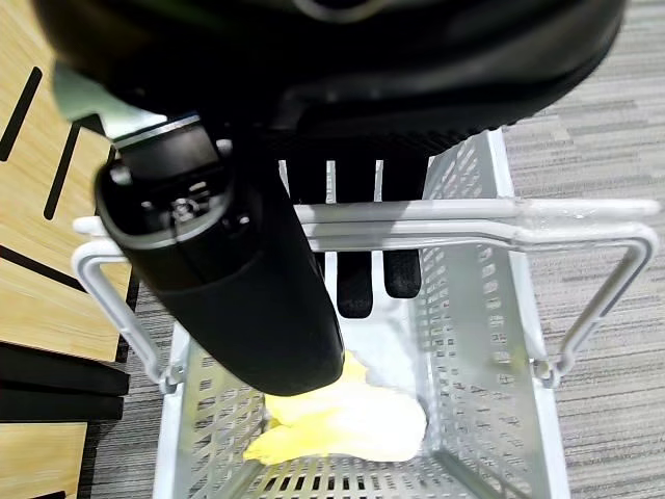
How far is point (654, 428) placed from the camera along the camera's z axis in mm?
543

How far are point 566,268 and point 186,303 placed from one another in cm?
83.1

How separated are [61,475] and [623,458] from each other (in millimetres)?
917

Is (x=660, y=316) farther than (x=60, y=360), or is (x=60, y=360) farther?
(x=660, y=316)

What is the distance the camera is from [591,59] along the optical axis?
5.4 centimetres

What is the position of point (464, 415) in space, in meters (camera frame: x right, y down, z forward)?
(0.140, 0.163, 0.328)

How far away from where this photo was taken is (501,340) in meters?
0.246

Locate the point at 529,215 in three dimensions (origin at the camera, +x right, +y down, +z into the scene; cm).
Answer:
(6.9, -1.5, 10.9)

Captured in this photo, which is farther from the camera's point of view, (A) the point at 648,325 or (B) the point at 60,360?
(A) the point at 648,325

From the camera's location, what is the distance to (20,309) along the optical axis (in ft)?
1.419

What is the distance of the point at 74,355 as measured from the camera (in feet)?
1.656

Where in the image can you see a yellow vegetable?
(342, 422)

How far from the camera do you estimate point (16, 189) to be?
1.502ft

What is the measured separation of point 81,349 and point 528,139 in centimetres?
113.6

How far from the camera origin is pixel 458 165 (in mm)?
318

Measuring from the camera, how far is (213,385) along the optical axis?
0.256 metres

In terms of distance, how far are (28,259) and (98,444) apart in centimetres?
34.4

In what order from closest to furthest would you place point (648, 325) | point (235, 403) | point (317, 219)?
1. point (317, 219)
2. point (235, 403)
3. point (648, 325)
